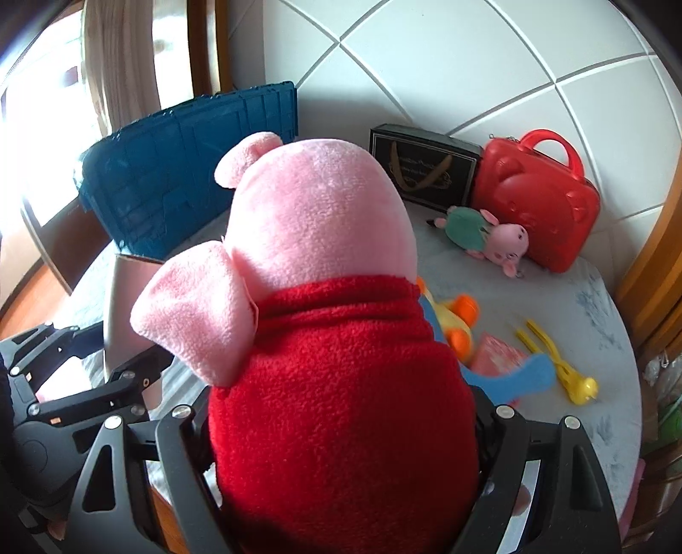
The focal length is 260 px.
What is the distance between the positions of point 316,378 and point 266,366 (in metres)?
0.01

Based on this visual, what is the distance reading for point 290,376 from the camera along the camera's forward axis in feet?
0.22

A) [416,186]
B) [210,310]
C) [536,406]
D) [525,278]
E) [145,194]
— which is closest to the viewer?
[210,310]

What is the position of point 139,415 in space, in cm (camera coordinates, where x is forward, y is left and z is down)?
(7.2, 8.0, 5.1)

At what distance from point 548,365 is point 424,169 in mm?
491

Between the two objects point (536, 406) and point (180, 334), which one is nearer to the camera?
point (180, 334)

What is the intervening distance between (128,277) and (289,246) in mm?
101

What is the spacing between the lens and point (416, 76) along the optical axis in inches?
19.49

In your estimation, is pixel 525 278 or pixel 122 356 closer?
pixel 122 356

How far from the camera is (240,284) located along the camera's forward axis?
0.08 meters

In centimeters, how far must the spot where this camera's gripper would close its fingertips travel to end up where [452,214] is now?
45.5

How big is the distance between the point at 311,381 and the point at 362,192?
0.203 feet

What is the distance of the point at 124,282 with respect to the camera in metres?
0.10

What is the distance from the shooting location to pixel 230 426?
0.06 m

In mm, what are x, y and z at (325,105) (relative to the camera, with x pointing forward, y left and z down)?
(670, 44, -563)

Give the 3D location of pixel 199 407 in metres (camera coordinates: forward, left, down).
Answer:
(0.078, 0.051, 0.043)

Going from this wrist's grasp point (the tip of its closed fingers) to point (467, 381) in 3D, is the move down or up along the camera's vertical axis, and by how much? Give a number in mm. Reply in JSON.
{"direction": "down", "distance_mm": 61}

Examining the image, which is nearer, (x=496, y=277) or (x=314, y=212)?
(x=314, y=212)

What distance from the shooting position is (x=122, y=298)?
10.3 cm

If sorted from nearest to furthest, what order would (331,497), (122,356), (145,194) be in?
(331,497)
(122,356)
(145,194)

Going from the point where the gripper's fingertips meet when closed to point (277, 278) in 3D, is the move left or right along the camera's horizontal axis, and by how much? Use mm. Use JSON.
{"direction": "left", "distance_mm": 20}

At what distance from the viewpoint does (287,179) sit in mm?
85

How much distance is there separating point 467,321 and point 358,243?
281 mm

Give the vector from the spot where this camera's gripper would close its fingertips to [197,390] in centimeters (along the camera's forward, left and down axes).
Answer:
(17.4, 19.8, 10.4)

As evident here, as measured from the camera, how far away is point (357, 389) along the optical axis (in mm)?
64

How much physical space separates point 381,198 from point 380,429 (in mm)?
74

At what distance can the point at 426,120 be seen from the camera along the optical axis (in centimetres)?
57.4
